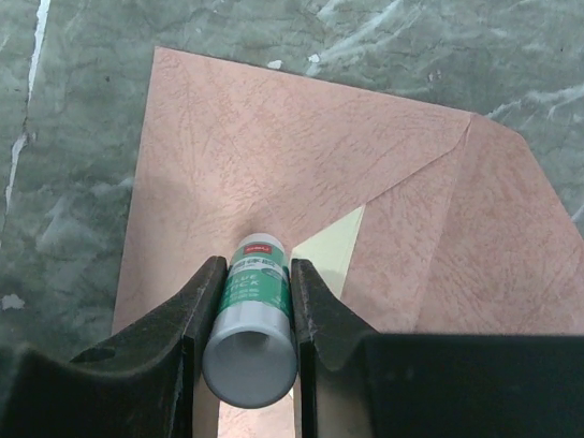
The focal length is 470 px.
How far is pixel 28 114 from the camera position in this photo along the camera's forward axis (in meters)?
0.159

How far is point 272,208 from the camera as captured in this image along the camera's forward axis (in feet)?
0.547

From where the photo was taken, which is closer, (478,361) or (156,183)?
(478,361)

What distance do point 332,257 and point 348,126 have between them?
1.85 inches

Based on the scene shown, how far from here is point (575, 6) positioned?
0.156m

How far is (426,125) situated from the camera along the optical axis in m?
0.162

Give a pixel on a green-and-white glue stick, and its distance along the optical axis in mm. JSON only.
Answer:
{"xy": [252, 319], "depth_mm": 97}

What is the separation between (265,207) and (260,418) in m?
0.082

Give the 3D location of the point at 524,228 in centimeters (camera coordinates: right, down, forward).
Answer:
(8.5, 0.3, 17.1)

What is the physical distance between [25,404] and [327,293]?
7.9 cm

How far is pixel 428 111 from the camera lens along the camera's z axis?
161 millimetres

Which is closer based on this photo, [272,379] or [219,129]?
[272,379]

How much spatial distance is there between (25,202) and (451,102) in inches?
6.12

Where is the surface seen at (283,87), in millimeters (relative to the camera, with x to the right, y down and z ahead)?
(-3, -45, 159)

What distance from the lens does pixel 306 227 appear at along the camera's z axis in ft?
0.550

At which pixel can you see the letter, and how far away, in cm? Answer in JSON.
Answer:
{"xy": [333, 250], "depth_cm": 16.9}

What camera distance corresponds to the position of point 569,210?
17.0 cm

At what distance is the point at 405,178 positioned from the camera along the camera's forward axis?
0.165 m

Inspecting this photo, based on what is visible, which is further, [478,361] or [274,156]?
[274,156]
